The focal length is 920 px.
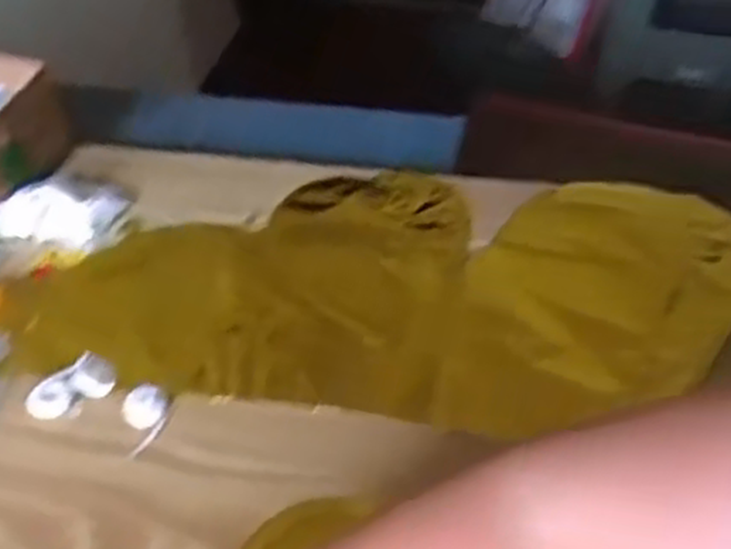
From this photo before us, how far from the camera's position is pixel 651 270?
1.840ft

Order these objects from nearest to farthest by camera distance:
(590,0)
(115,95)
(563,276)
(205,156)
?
1. (563,276)
2. (205,156)
3. (115,95)
4. (590,0)

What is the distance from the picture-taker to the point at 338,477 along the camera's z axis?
1.539ft

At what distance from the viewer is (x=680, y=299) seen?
1.757 ft

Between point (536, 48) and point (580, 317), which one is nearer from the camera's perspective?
point (580, 317)

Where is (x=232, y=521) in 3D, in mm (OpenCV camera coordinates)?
(-65, 122, 457)

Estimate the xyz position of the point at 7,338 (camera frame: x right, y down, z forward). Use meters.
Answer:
(-0.211, 0.038, 0.551)

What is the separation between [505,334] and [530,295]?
0.105 feet

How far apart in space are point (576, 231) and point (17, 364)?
0.350m

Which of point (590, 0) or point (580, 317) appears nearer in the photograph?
point (580, 317)

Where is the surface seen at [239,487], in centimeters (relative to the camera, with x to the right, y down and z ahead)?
(-6.4, 10.8, 46.9)

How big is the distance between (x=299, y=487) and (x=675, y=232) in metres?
0.293

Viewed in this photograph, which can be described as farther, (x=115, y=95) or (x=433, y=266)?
(x=115, y=95)

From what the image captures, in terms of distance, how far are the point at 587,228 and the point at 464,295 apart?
102mm

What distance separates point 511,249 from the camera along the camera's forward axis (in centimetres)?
57.8

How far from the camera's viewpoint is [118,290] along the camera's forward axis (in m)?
0.585

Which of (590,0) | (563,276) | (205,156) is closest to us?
(563,276)

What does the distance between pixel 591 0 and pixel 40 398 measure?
196.1cm

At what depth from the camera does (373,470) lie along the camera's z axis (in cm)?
46.9

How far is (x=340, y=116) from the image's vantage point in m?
0.750

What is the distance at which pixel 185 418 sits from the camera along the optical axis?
497 mm

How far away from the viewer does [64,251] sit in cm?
61.1

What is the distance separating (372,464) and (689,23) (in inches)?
78.80
